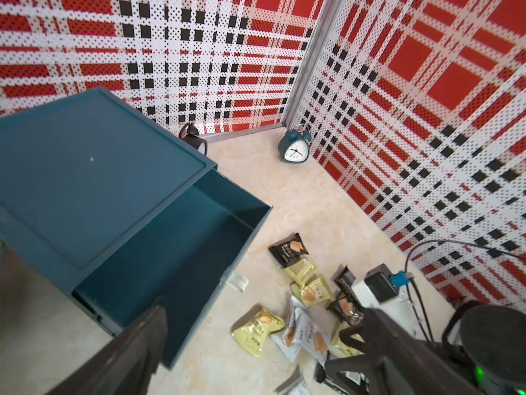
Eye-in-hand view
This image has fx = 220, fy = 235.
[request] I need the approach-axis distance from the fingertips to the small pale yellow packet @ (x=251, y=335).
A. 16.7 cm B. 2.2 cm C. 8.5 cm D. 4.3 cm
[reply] A
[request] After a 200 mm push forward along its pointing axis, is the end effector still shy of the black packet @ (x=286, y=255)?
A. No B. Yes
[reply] B
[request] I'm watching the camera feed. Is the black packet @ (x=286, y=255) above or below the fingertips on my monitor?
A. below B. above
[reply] B
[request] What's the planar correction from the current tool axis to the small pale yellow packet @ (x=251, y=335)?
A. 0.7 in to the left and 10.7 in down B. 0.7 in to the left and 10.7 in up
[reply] A
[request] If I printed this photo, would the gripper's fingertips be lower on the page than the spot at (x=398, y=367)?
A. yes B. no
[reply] B
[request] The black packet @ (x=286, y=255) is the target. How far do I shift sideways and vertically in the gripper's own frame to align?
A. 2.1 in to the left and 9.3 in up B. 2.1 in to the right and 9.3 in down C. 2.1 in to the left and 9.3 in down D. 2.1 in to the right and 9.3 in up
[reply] B
